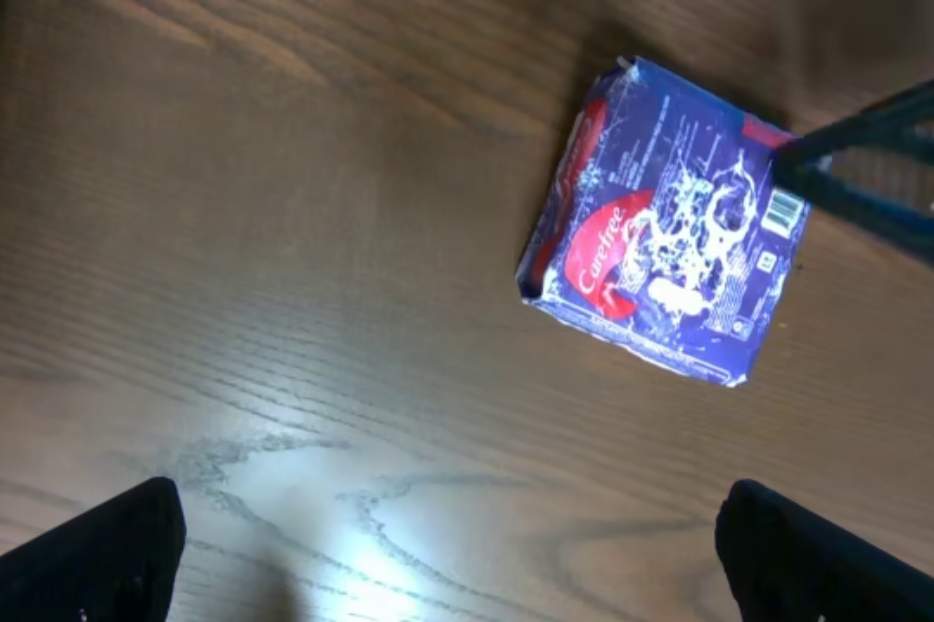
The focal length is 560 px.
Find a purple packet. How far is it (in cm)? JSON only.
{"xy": [658, 258], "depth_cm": 26.1}
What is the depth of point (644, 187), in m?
0.256
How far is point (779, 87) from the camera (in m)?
0.322
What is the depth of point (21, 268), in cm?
28.3
